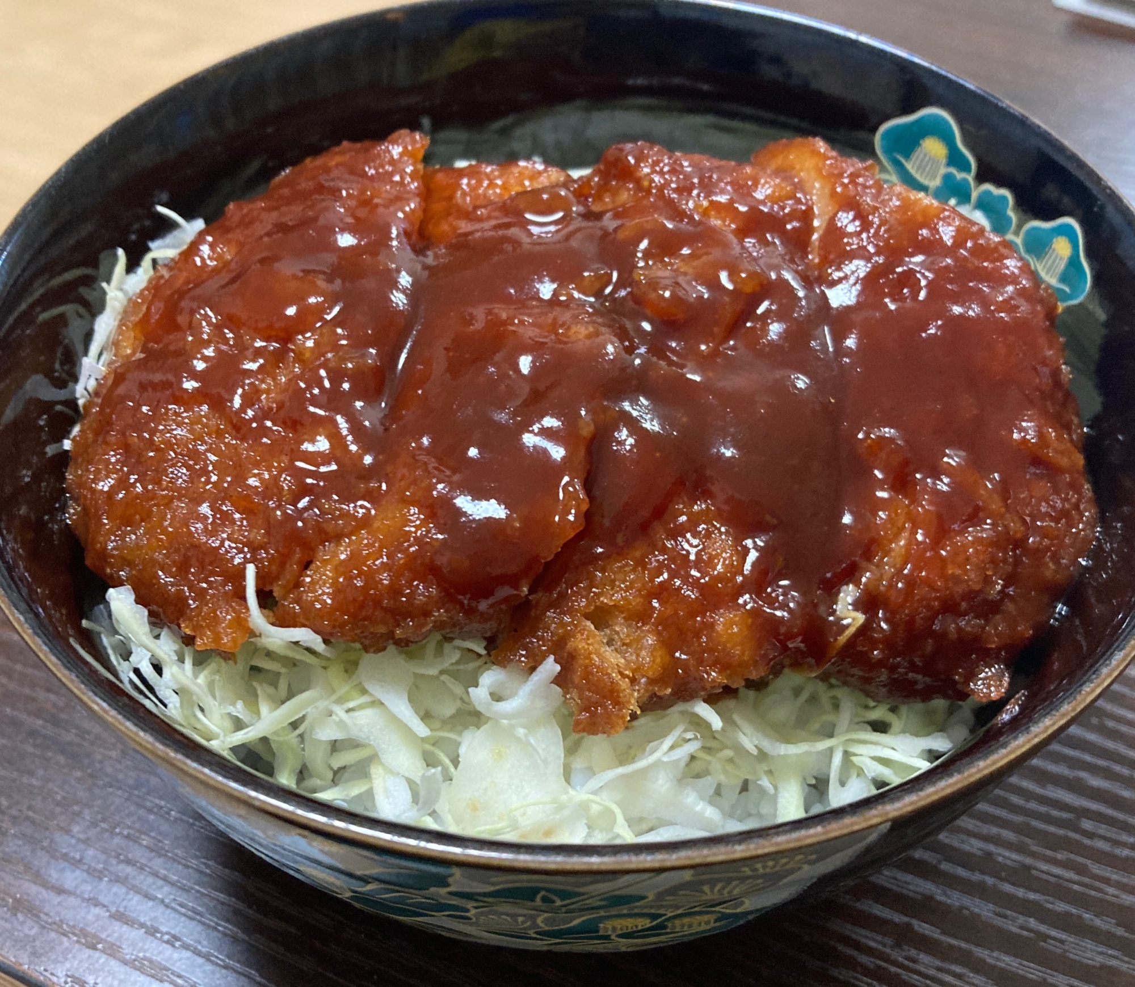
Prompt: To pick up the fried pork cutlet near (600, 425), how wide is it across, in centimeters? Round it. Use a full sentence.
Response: The fried pork cutlet near (600, 425) measures 8cm across.

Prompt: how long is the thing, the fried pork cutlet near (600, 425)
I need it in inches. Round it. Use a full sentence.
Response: From one end to the other, the fried pork cutlet near (600, 425) is roughly 6in.

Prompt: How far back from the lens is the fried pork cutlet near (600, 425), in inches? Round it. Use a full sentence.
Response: In camera coordinates, the fried pork cutlet near (600, 425) has a depth of 8in.

